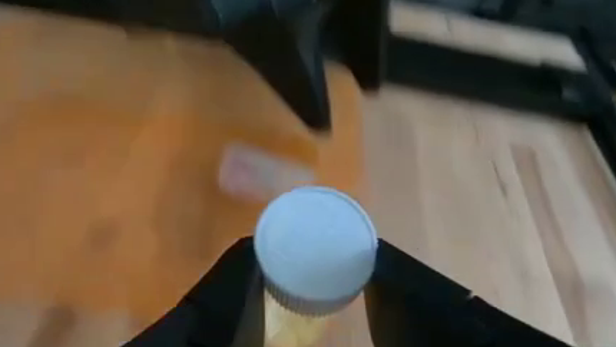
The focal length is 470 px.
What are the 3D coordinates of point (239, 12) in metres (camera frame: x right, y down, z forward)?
(-0.022, -0.051, 0.147)

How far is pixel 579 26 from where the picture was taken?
2.79 metres

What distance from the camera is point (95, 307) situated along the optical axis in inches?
9.68

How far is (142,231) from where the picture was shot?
0.28m

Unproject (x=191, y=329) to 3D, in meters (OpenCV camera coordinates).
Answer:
(-0.016, 0.021, 0.063)

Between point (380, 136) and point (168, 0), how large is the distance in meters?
0.28

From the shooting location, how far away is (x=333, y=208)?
0.10 meters

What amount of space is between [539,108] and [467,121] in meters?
0.08

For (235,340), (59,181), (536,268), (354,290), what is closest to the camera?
(235,340)

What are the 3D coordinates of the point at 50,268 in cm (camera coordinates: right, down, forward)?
(-14.8, 5.5, 25.5)

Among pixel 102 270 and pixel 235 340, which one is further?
pixel 102 270

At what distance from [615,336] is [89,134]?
1.251 ft

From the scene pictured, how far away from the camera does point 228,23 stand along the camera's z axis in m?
0.14

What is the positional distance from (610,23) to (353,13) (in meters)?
3.10

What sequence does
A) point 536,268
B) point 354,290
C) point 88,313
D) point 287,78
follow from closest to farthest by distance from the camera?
point 354,290, point 287,78, point 88,313, point 536,268

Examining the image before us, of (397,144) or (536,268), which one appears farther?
(397,144)

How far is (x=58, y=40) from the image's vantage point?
319 mm

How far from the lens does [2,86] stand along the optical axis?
31.2cm

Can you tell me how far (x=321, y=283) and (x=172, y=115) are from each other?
0.982 feet

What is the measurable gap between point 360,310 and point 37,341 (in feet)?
0.58

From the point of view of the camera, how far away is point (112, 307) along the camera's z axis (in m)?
0.25

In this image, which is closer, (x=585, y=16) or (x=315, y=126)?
(x=315, y=126)

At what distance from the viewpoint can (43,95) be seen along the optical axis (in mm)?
343
